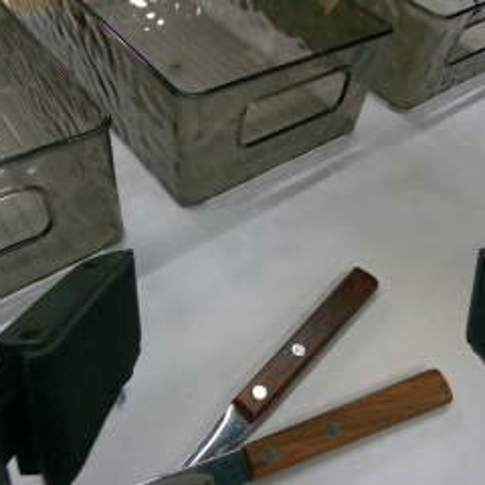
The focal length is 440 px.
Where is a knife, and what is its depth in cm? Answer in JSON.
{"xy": [296, 356], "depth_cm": 19.8}
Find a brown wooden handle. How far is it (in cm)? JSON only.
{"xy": [417, 395], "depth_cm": 19.3}
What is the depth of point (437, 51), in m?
0.31
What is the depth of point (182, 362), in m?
0.20
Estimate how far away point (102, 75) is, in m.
0.26
